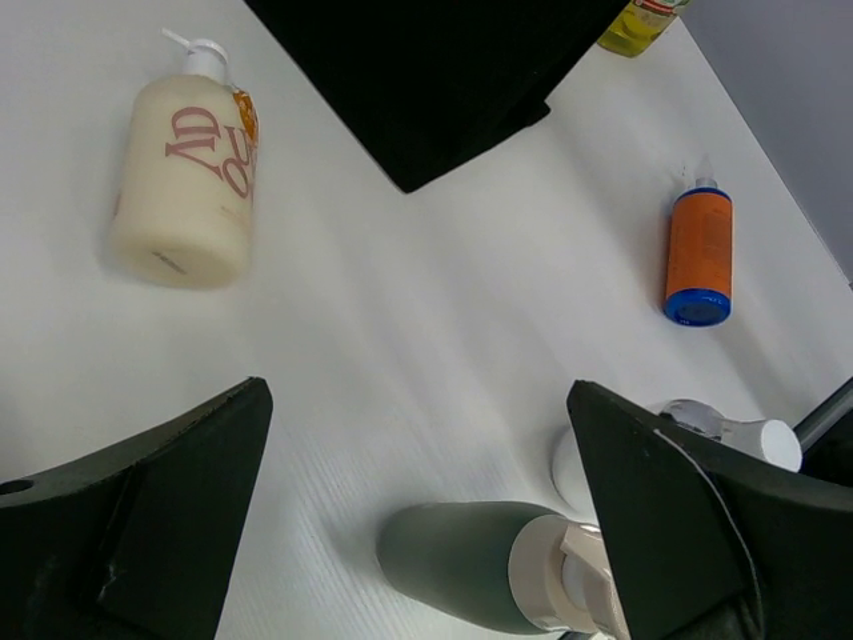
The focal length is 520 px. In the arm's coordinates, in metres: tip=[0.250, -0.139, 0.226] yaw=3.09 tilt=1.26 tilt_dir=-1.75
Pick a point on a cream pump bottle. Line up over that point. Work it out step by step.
Cream pump bottle: pixel (181, 223)
Spot straight below the gripper: (301, 467)
Error right in the image ≈ -0.088 m
Error up in the image ≈ 0.120 m
Image right, in the arm's axes = (cos(yaw), sin(yaw)) = (cos(3.09), sin(3.09)) = (-0.999, 0.052)
Image up, in the arm's axes = (-sin(yaw), cos(yaw)) = (-0.052, -0.999)
Move = error right · image right + error up · image up = -0.088 · (-0.999, 0.052) + 0.120 · (-0.052, -0.999) = (0.082, -0.124) m
Target = tip + move = (0.250, -0.139) + (0.082, -0.124) = (0.332, -0.263) m
Distance to move = √(0.082² + (-0.124)²) = 0.149 m
Lined up before the move (within 0.02 m)? 0.149 ≥ 0.02, so no
